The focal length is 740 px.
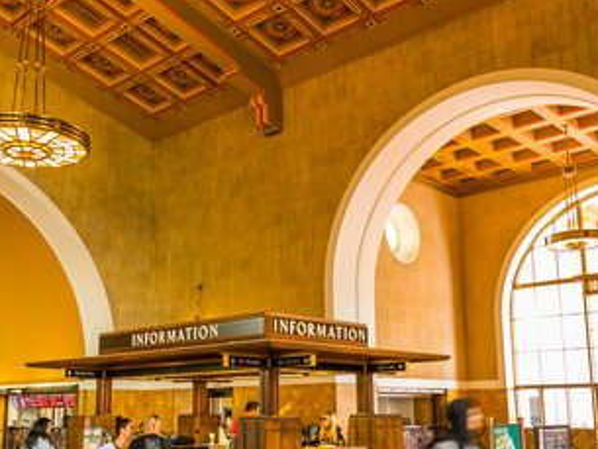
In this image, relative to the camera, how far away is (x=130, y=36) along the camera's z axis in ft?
44.8

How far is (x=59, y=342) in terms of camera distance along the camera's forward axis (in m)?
15.6

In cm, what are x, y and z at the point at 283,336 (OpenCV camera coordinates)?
(-14, 100, 653)

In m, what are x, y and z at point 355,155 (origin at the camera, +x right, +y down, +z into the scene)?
(0.97, -1.17, 12.78)

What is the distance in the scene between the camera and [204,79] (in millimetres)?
14478

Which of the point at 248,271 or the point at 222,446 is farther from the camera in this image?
the point at 248,271

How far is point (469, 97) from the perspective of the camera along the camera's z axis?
11.6m

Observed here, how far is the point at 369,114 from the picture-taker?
1273 cm

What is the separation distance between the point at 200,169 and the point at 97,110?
99.2 inches

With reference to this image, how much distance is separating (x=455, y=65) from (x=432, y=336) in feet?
25.8

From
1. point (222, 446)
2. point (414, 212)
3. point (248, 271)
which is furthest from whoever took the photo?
point (414, 212)

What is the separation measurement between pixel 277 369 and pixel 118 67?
9.36m

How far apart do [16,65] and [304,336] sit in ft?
32.7

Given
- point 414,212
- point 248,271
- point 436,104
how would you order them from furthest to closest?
point 414,212, point 248,271, point 436,104

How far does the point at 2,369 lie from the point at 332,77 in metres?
10.3

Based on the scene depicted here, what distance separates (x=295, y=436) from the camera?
6204mm

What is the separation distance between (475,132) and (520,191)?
141 inches

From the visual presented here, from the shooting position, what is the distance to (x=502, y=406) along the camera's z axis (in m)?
17.6

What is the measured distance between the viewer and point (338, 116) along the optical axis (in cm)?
1321

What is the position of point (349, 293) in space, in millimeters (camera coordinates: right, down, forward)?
(888, 1216, 12942)

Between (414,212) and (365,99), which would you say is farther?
(414,212)

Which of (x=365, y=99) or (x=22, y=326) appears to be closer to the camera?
(x=365, y=99)

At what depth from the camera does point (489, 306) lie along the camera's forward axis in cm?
1830
